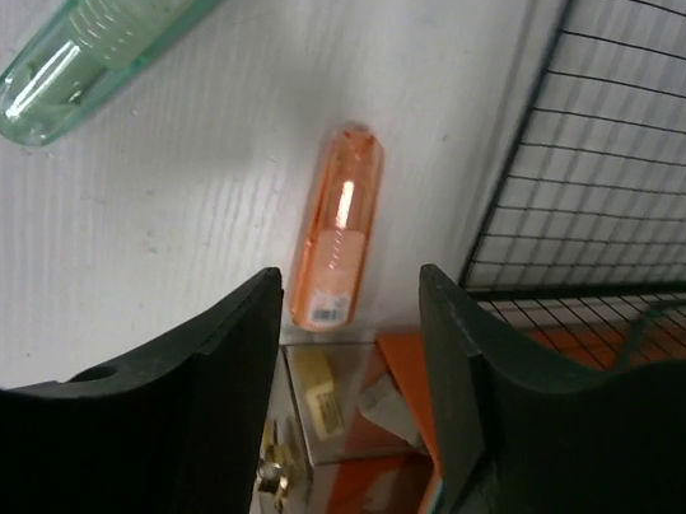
the orange tube at 336,228 longest dimension: 85 mm
the orange tube at 336,228 grasp width: 26 mm
camera-to-green tube at 108,27 distance: 136 mm
